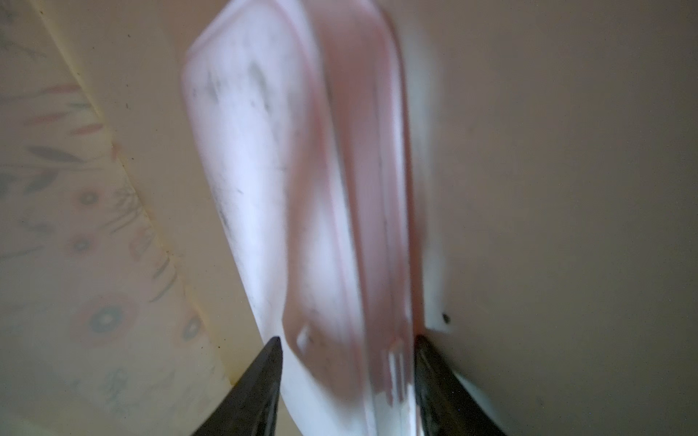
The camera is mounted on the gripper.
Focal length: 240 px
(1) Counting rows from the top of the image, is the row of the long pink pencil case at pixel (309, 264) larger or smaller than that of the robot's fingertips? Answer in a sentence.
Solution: The row number is smaller for the long pink pencil case at pixel (309, 264).
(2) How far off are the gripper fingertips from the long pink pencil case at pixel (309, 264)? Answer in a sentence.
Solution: The gap between the jaw tips and the long pink pencil case at pixel (309, 264) is about 4.2 cm.
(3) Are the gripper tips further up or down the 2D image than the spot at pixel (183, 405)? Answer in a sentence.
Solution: In the 2D image, the gripper tips appear further up.
